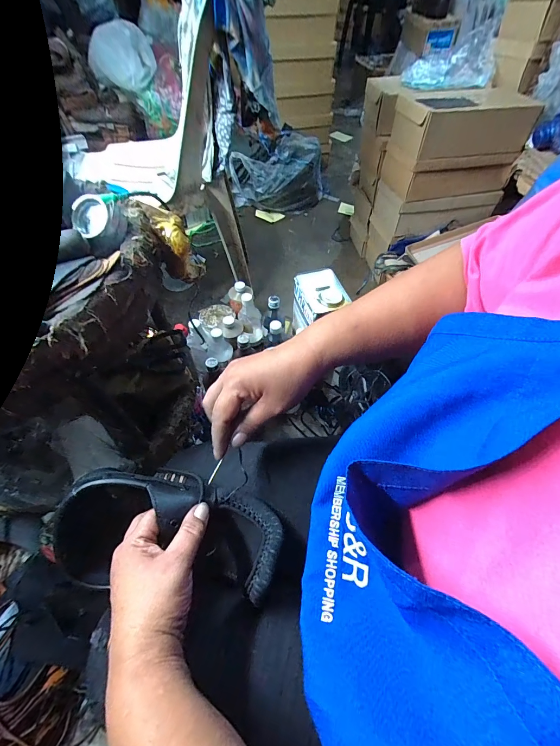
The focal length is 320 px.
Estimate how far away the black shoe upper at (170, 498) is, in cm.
29.9
